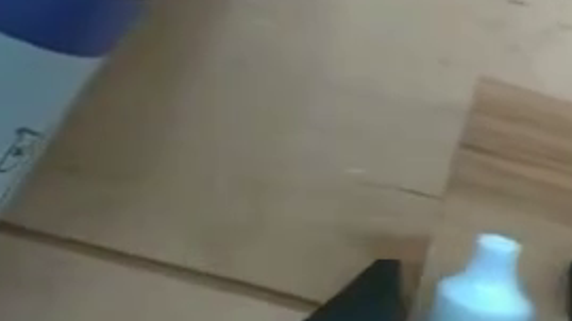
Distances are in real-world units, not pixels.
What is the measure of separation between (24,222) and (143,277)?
0.061 feet

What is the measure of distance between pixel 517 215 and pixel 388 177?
0.066ft

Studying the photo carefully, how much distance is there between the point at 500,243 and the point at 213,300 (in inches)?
1.73

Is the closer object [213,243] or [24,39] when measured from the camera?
[24,39]

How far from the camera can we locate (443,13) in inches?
3.74

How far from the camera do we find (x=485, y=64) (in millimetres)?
95

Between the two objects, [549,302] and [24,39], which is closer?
[24,39]

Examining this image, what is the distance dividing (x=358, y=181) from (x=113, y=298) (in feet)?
0.134

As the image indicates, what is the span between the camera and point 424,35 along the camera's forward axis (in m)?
0.096

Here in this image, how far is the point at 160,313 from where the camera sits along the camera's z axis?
11.0 cm

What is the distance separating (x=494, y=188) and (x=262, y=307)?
0.129ft

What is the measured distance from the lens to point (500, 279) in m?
0.098

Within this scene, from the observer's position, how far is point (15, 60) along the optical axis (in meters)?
0.080

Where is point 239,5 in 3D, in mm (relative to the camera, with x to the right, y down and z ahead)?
(-6, -21, 99)

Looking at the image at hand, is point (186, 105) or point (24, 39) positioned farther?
point (186, 105)

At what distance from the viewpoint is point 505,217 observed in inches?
3.89

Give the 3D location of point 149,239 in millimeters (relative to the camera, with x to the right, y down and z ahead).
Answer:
(-19, 12, 108)

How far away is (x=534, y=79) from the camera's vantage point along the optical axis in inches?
3.72

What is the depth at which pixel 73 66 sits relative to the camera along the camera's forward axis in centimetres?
8.4

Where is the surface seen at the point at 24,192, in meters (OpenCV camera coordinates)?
(-0.037, 0.005, 0.110)
